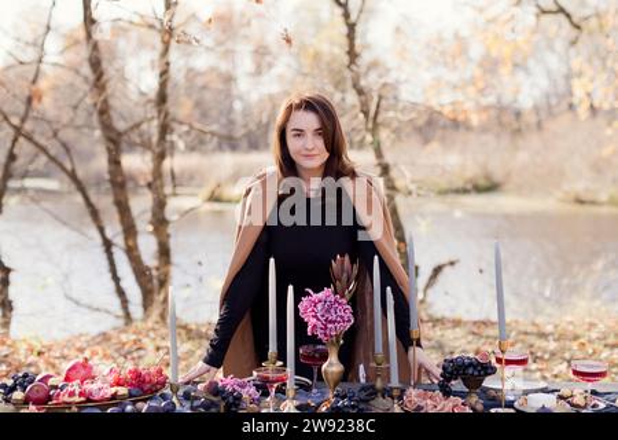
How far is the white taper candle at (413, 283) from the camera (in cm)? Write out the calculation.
Opposite edges: (411, 235), (414, 332)
Actual size: about 26.7 cm
Size in the image = sqrt((414 - 411)^2 + (332 - 235)^2) = 97 px
Focal length: about 840 px
Distance = focal length * actual size / size in the image = 840 * 26.7 / 97 = 231.2 cm
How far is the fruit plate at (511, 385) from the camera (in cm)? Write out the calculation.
Opposite edges: (483, 383), (547, 387)
Actual size: about 19.8 cm
Size in the image = sqrt((547 - 483)^2 + (387 - 383)^2) = 64 px
Distance = focal length * actual size / size in the image = 840 * 19.8 / 64 = 259.9 cm
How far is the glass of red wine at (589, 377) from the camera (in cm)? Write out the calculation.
Opposite edges: (587, 359), (587, 398)
Actual size: about 11.0 cm
Size in the image = 398 - 359 = 39 px
Distance = focal length * actual size / size in the image = 840 * 11.0 / 39 = 236.9 cm
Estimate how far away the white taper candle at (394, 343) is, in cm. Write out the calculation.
Opposite edges: (390, 287), (394, 387)
Actual size: about 26.4 cm
Size in the image = sqrt((394 - 390)^2 + (387 - 287)^2) = 100 px
Distance = focal length * actual size / size in the image = 840 * 26.4 / 100 = 221.8 cm
